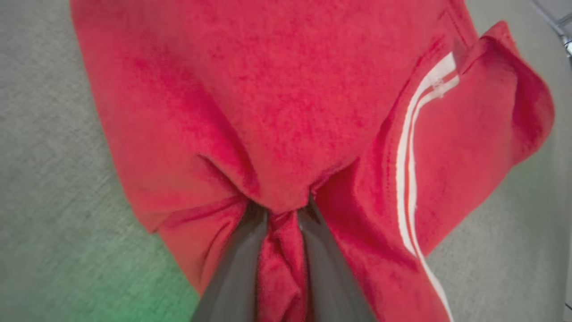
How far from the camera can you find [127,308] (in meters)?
0.07

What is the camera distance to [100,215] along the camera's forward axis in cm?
7.4

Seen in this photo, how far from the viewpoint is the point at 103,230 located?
73mm

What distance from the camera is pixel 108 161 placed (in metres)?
0.08

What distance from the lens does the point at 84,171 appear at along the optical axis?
0.250 ft

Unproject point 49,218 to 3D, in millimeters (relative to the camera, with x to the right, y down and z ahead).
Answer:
(-80, 16, 70)

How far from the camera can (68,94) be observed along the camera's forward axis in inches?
3.20

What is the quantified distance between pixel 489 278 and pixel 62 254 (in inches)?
8.46

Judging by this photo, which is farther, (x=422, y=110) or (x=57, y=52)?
(x=422, y=110)

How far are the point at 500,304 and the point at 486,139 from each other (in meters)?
0.10

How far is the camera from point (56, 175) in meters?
0.07

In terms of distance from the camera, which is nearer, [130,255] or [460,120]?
[130,255]

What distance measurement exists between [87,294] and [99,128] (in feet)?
0.19

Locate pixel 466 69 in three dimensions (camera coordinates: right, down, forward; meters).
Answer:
(0.113, -0.063, 0.133)

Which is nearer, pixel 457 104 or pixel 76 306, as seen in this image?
pixel 76 306

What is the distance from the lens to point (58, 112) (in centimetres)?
7.9

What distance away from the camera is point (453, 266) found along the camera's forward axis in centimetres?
12.2

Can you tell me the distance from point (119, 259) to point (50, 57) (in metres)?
0.09

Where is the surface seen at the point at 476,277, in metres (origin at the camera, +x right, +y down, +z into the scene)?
(0.115, 0.065, 0.127)

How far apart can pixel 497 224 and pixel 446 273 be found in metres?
0.06

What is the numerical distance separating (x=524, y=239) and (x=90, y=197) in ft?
0.83
